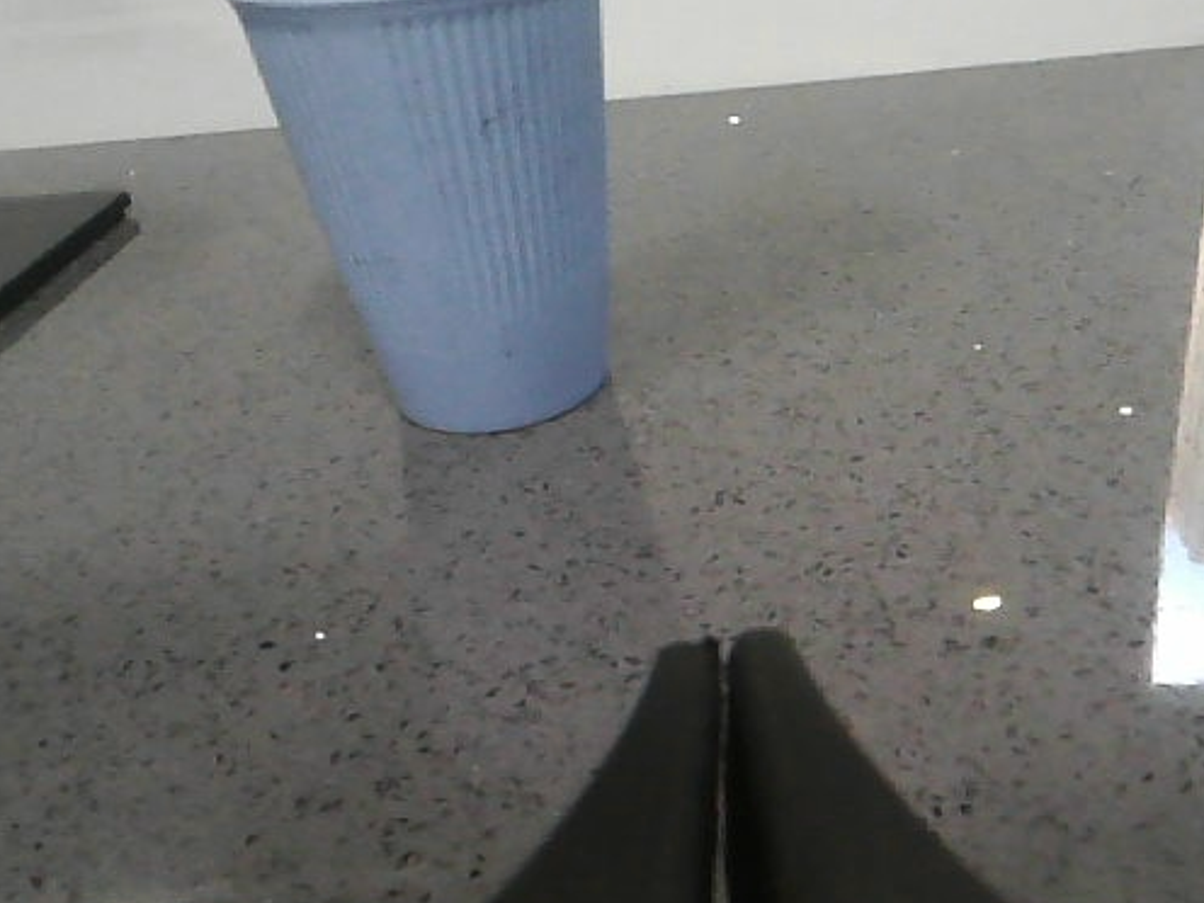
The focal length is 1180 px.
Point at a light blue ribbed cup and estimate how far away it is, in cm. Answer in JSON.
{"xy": [430, 61], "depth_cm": 23.8}
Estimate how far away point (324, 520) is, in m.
0.266
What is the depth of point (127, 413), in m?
0.320
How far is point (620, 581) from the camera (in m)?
0.238
